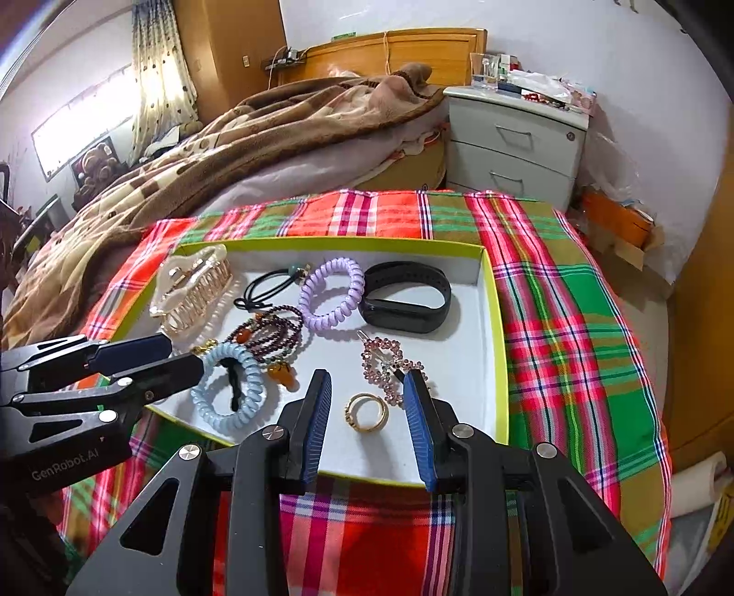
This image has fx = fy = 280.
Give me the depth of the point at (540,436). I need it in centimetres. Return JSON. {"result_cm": 12}
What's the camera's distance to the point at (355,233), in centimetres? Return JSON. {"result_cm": 25}
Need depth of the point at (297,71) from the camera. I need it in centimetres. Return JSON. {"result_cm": 129}
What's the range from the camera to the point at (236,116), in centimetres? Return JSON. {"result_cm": 99}
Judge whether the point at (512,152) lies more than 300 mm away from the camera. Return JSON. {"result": true}
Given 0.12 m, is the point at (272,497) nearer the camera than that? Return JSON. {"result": true}
